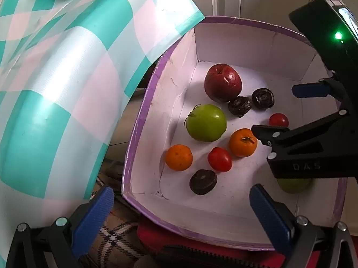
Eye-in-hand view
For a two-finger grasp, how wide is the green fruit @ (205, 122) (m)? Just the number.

0.057

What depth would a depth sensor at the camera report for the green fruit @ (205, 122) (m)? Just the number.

0.230

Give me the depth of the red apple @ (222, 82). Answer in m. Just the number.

0.244

